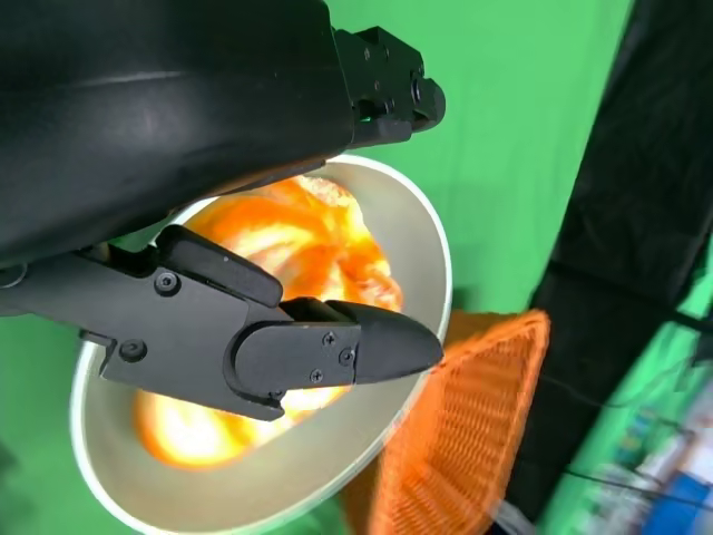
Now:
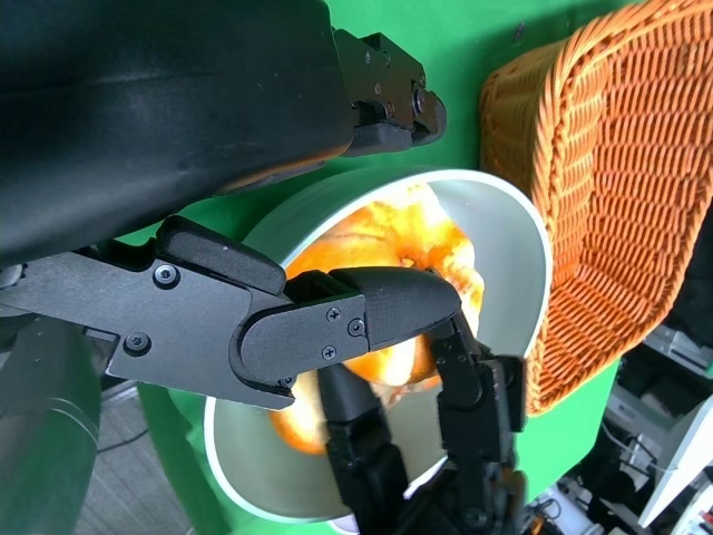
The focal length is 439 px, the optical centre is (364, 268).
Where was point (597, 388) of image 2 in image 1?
out of view
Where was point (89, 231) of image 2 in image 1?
on the gripper
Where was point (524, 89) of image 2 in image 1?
hidden
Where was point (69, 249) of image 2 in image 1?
on the gripper
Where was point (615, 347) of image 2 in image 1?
out of view
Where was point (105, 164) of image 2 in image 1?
on the gripper
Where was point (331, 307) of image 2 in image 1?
moved
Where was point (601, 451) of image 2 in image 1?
out of view
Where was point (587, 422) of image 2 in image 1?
out of view
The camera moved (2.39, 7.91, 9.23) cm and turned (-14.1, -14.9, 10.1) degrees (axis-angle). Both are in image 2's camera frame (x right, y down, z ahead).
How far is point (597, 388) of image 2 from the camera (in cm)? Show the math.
In image 1: out of view, so can't triangulate
Estimated depth ≈ 62.3 cm
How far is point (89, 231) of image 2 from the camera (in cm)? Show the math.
In image 1: it moves with the camera, so can't triangulate
Estimated depth ≈ 6.2 cm
